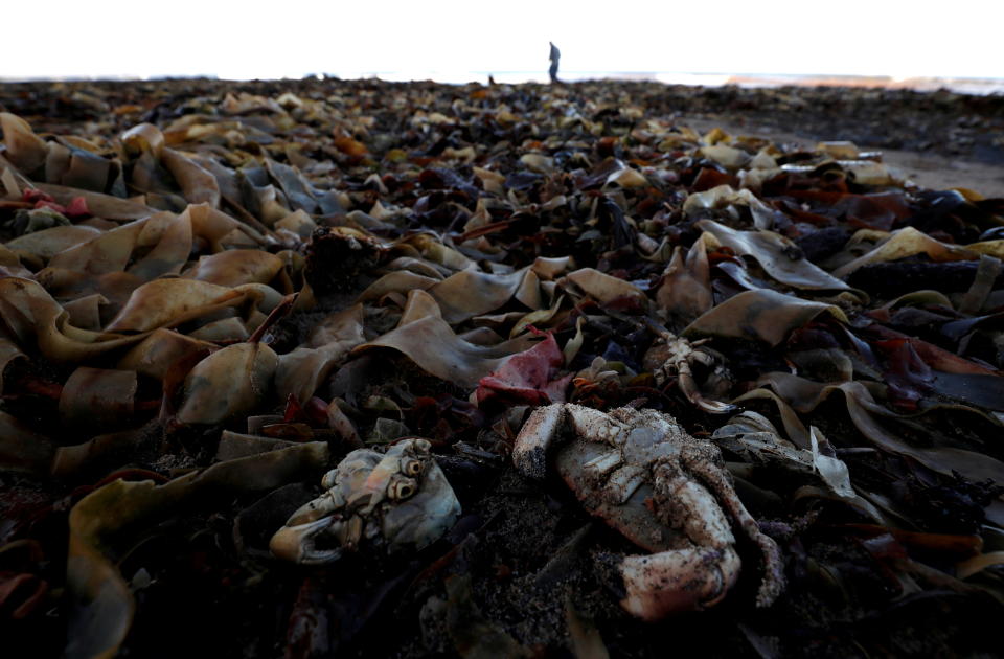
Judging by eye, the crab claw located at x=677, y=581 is 0.277 metres from the camera.
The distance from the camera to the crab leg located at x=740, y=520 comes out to 0.300 metres.
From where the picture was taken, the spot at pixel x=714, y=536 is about 0.290 metres away.
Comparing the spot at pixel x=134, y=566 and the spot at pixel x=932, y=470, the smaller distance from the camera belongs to the spot at pixel x=134, y=566.
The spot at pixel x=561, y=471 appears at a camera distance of 0.367 metres.
